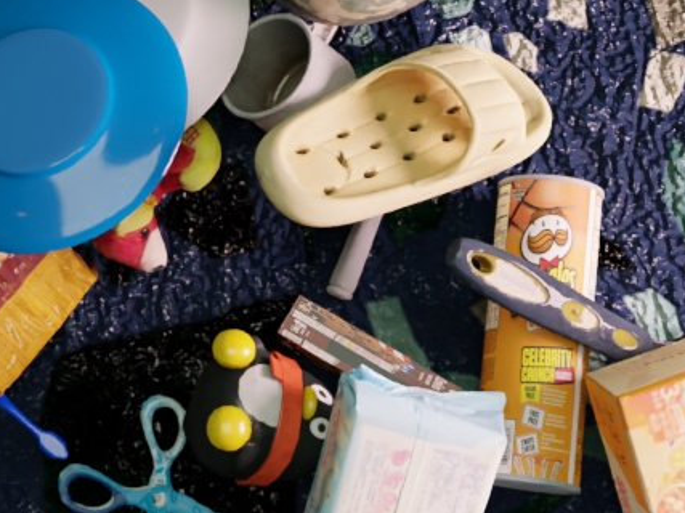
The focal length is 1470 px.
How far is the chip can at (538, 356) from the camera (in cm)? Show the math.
Opposite edges: (552, 174), (526, 491)
Actual size across the line of sight ≈ 22.6 cm
Apparent size = sqrt((552 - 526)^2 + (491 - 174)^2) = 318 px
Distance = focal length * actual size / apparent size = 1470 * 22.6 / 318 = 104.5 cm
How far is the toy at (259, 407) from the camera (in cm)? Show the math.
Opposite edges: (282, 353), (233, 481)
Actual size across the line of sight ≈ 9.8 cm
Apparent size = sqrt((282 - 233)^2 + (481 - 353)^2) = 137 px
Distance = focal length * actual size / apparent size = 1470 * 9.8 / 137 = 105.2 cm
